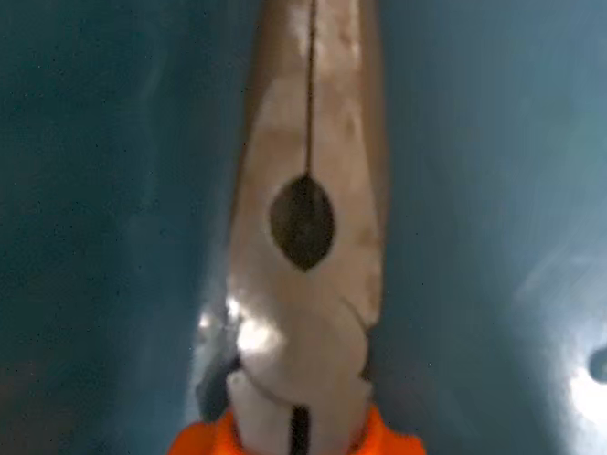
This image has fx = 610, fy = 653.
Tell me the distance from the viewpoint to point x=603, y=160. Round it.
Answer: 8cm
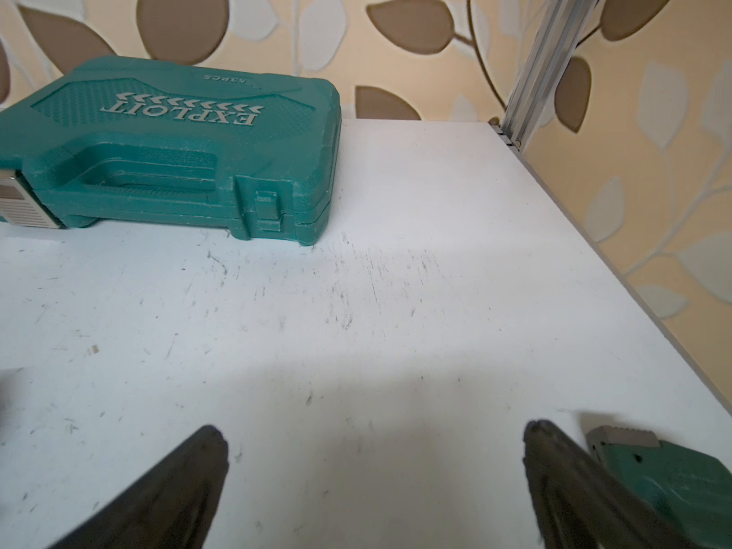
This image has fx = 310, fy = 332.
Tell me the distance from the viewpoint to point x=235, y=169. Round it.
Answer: 21cm
